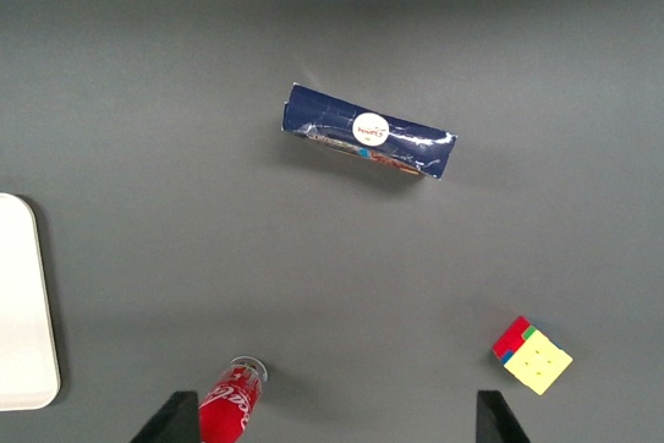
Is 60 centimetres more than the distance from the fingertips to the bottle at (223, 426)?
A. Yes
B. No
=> A
